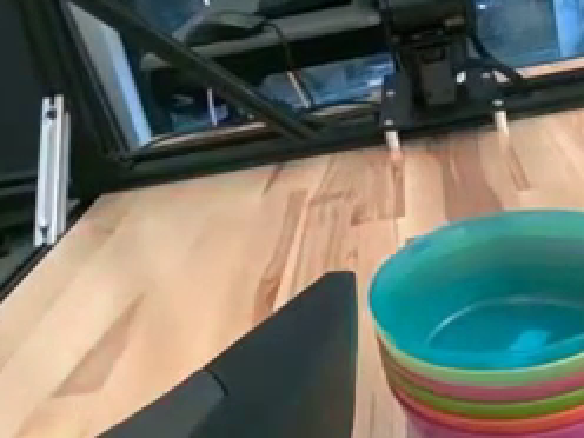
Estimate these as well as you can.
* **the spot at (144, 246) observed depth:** 677 mm.
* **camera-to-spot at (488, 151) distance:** 680 mm.
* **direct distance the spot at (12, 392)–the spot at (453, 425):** 318 mm.
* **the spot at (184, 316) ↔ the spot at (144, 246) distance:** 152 mm.
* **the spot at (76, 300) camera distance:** 609 mm.
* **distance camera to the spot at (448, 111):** 748 mm.
